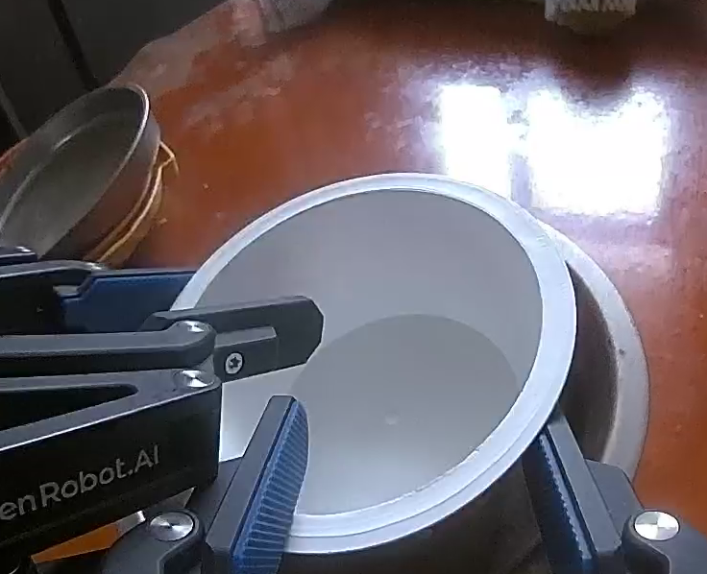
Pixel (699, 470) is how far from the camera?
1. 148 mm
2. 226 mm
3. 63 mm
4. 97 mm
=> 1
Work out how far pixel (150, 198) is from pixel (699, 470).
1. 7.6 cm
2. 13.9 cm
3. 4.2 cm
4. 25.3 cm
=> 4
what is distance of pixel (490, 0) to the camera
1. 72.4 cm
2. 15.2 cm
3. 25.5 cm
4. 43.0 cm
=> 4
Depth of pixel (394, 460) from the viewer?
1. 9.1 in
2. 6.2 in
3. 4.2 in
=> 2
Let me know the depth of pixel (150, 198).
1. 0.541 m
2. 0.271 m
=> 2
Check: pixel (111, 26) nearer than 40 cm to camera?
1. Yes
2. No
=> 2
